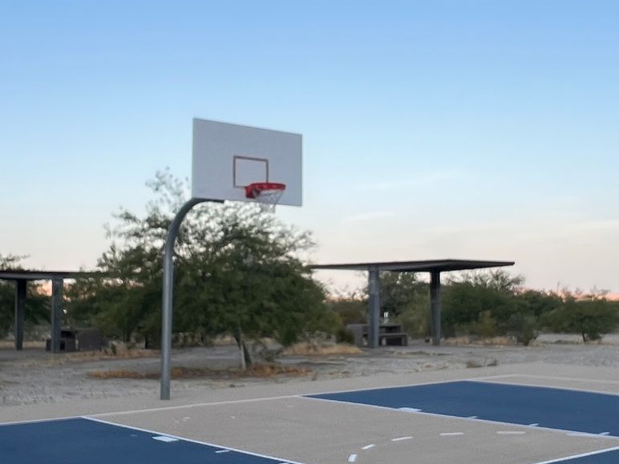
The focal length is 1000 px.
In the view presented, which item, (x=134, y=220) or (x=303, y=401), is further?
(x=134, y=220)

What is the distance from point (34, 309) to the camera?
1517 inches

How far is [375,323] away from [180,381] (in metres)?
15.5

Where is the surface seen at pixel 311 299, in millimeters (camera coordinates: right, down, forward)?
(39, 1637, 24433)

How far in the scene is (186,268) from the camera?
23.5 m

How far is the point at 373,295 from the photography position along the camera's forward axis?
118 ft

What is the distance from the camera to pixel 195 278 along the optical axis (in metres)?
23.4

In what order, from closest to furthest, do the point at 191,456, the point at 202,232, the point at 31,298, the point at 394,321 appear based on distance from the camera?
the point at 191,456 → the point at 202,232 → the point at 31,298 → the point at 394,321

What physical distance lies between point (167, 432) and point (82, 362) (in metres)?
15.5

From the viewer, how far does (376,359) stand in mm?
29648

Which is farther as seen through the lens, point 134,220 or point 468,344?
point 468,344

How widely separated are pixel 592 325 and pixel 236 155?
29289 millimetres

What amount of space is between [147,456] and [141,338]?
79.6 feet

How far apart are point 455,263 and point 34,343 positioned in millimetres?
17092

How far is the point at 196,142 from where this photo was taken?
694 inches

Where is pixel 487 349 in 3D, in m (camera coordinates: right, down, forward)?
(6.28, 4.17, 35.64)

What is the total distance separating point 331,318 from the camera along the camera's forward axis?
25.4m

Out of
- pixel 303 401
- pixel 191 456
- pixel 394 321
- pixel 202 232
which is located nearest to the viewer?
pixel 191 456

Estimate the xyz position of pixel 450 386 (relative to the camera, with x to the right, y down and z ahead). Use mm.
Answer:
(2834, 3119, 20320)

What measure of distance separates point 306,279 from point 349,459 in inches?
530

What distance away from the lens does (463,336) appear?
4561cm

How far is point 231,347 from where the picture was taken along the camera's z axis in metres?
36.7
